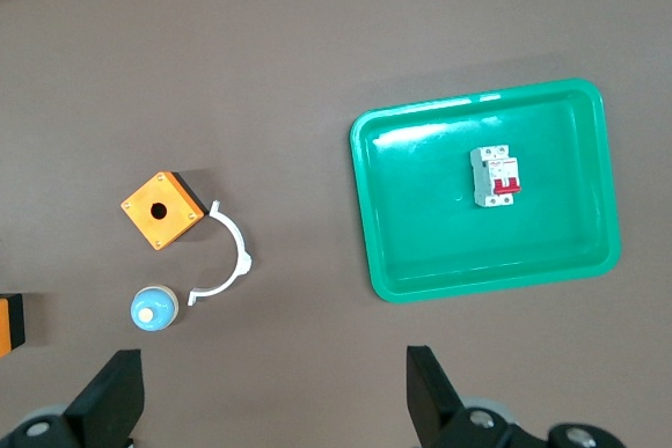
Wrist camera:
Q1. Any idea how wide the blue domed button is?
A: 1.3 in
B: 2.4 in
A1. B

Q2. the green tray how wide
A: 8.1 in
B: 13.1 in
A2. B

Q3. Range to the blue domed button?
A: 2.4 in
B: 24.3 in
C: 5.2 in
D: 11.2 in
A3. B

